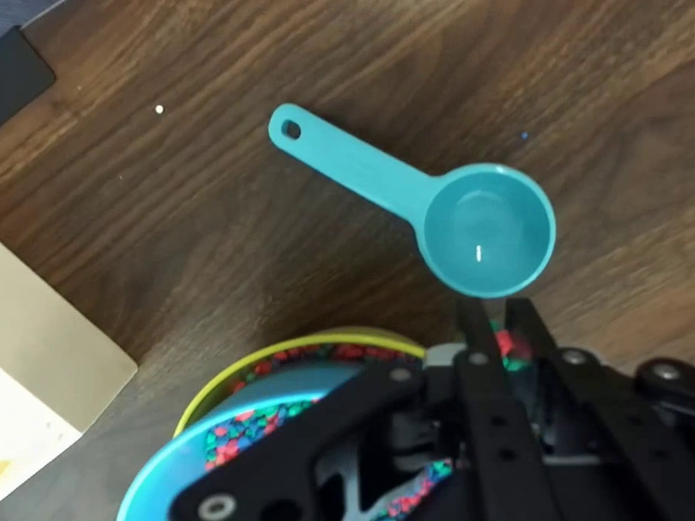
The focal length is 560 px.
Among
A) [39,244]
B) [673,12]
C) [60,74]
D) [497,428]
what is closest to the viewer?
[497,428]

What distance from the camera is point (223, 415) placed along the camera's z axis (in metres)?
0.211

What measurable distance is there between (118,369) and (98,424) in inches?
2.39

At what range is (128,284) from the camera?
31.9 cm

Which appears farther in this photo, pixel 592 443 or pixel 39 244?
pixel 39 244

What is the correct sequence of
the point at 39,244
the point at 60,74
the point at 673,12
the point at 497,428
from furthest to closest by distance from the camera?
the point at 39,244
the point at 60,74
the point at 673,12
the point at 497,428

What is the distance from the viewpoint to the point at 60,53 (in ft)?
0.904

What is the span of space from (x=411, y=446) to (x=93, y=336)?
0.257m

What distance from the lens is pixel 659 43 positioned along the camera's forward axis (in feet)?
0.797

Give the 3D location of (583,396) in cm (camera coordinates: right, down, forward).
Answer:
(4.6, 2.7, 10.5)

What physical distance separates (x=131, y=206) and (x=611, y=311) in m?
0.262

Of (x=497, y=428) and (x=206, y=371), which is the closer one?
(x=497, y=428)

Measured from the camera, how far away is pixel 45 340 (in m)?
0.299

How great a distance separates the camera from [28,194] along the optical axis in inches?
12.01

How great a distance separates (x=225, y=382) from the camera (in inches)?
10.05

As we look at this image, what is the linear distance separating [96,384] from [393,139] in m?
0.201

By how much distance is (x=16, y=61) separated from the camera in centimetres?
27.9

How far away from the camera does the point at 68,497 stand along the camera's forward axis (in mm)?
387

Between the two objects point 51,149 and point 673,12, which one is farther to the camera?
point 51,149

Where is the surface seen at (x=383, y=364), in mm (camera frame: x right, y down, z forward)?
(8, 23, 122)

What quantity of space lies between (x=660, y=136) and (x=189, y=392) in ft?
0.965

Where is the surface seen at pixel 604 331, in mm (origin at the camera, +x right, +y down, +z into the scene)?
(143, 40, 298)

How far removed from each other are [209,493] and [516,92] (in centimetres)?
22.9
